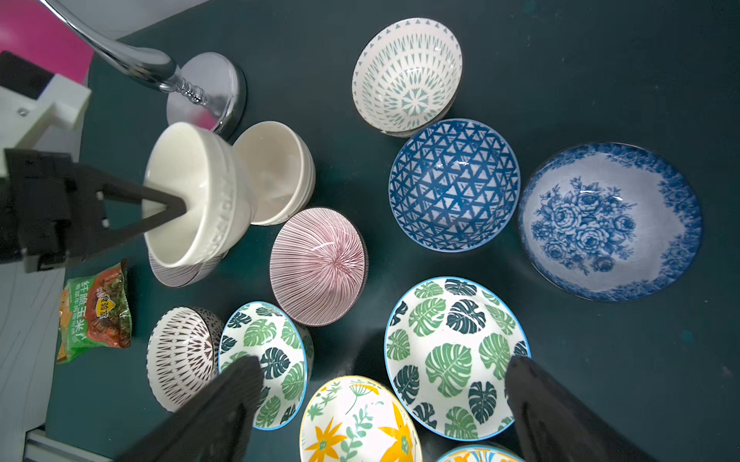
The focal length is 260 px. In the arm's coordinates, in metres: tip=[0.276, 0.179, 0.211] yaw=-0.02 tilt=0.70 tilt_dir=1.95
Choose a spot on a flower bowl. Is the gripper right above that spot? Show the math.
Flower bowl: at (453, 331)
Going straight down, the gripper lands at: (435, 312)
Offset right in the image ≈ 0.017 m
Offset up in the image ≈ -0.018 m
Image right, in the arm's axes = (cos(yaw), sin(yaw)) = (cos(-0.02), sin(-0.02)) = (1.000, -0.020)
Image up, in the arm's axes = (-sin(yaw), cos(yaw)) = (0.020, 1.000)
Move = offset right * image right + offset up * image up = 0.017 * (1.000, -0.020) + (-0.018) * (0.020, 1.000) = (0.017, -0.018) m
New position = tip + move = (0.276, 0.179) + (0.017, -0.018) = (0.293, 0.161) m
Length of the move = sqrt(0.017^2 + (-0.018)^2) = 0.025 m
Lined up (within 0.02 m)? 0.025 >= 0.02, so no
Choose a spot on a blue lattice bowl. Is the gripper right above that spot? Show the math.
Blue lattice bowl: at (453, 183)
Going straight down, the gripper lands at: (435, 312)
Offset right in the image ≈ 0.025 m
Offset up in the image ≈ 0.125 m
Image right, in the arm's axes = (cos(yaw), sin(yaw)) = (cos(-0.02), sin(-0.02)) = (1.000, -0.020)
Image up, in the arm's axes = (-sin(yaw), cos(yaw)) = (0.020, 1.000)
Move = offset right * image right + offset up * image up = 0.025 * (1.000, -0.020) + 0.125 * (0.020, 1.000) = (0.028, 0.124) m
New position = tip + move = (0.276, 0.179) + (0.028, 0.124) = (0.304, 0.303) m
Length of the move = sqrt(0.028^2 + 0.124^2) = 0.127 m
Lined up (within 0.02 m)? 0.127 >= 0.02, so no
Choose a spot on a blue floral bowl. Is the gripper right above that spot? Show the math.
Blue floral bowl: at (610, 212)
Going straight down, the gripper lands at: (435, 312)
Offset right in the image ≈ 0.163 m
Offset up in the image ≈ 0.091 m
Image right, in the arm's axes = (cos(yaw), sin(yaw)) = (cos(-0.02), sin(-0.02)) = (1.000, -0.020)
Image up, in the arm's axes = (-sin(yaw), cos(yaw)) = (0.020, 1.000)
Move = offset right * image right + offset up * image up = 0.163 * (1.000, -0.020) + 0.091 * (0.020, 1.000) = (0.165, 0.088) m
New position = tip + move = (0.276, 0.179) + (0.165, 0.088) = (0.441, 0.267) m
Length of the move = sqrt(0.165^2 + 0.088^2) = 0.187 m
Lined up (within 0.02 m)? 0.187 >= 0.02, so no
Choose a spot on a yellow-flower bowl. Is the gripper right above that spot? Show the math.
Yellow-flower bowl: at (355, 424)
Going straight down, the gripper lands at: (435, 312)
Offset right in the image ≈ -0.091 m
Offset up in the image ≈ -0.118 m
Image right, in the arm's axes = (cos(yaw), sin(yaw)) = (cos(-0.02), sin(-0.02)) = (1.000, -0.020)
Image up, in the arm's axes = (-sin(yaw), cos(yaw)) = (0.020, 1.000)
Move = offset right * image right + offset up * image up = -0.091 * (1.000, -0.020) + (-0.118) * (0.020, 1.000) = (-0.093, -0.116) m
New position = tip + move = (0.276, 0.179) + (-0.093, -0.116) = (0.183, 0.063) m
Length of the move = sqrt((-0.093)^2 + (-0.116)^2) = 0.149 m
Lined up (within 0.02 m)? 0.149 >= 0.02, so no
